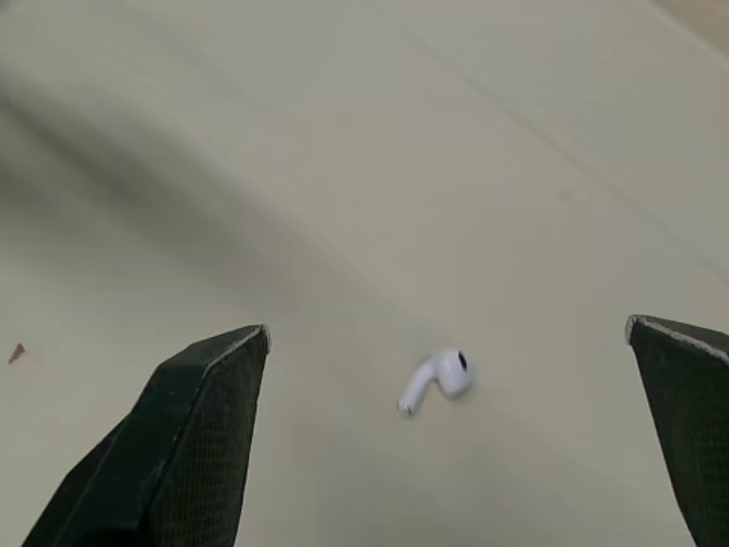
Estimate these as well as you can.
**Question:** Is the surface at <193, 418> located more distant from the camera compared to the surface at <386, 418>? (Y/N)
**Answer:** N

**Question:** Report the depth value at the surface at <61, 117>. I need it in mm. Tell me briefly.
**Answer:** About 250 mm.

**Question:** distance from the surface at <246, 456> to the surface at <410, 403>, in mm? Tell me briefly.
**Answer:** It's about 120 mm.

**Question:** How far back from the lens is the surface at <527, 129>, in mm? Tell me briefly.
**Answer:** The surface at <527, 129> sits about 306 mm away.

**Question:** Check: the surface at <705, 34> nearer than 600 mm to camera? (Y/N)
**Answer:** Y

